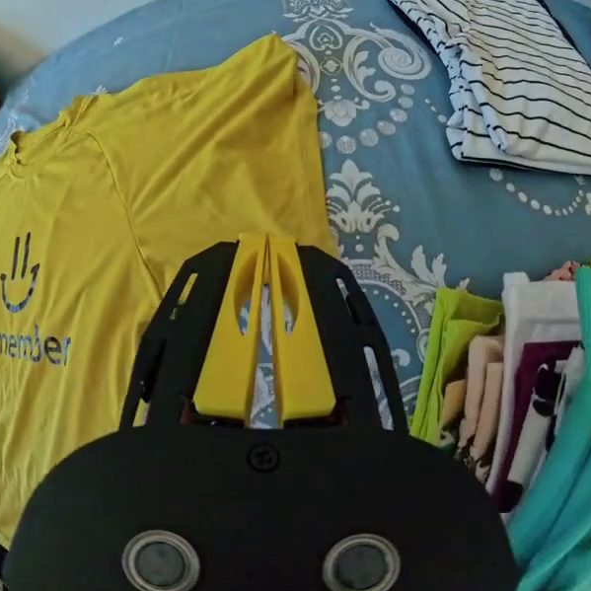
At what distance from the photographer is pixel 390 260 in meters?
0.232

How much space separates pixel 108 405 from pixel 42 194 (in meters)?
0.351

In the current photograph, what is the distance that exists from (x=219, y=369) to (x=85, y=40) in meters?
0.821

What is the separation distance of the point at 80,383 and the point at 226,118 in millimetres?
354

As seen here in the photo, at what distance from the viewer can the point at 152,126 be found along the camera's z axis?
279 mm

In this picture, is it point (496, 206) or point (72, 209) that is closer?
point (496, 206)

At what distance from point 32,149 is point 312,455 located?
65.2 centimetres

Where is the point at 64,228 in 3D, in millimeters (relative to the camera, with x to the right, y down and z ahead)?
(-319, -80, 291)

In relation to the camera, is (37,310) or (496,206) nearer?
(496,206)

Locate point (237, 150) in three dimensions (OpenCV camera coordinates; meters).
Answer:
(-0.057, -0.144, 0.247)

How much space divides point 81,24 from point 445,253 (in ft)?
2.974

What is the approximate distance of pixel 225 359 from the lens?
0.071m

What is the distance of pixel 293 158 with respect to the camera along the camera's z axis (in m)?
0.249

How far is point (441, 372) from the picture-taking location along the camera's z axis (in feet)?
0.629

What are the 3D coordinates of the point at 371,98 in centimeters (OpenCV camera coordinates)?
(9.0, -20.9, 24.6)

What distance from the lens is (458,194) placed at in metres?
0.227

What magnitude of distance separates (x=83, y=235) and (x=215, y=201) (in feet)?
0.646

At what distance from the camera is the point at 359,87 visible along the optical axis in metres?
0.249

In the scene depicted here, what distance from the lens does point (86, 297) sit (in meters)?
0.272

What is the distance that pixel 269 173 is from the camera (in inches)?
9.77
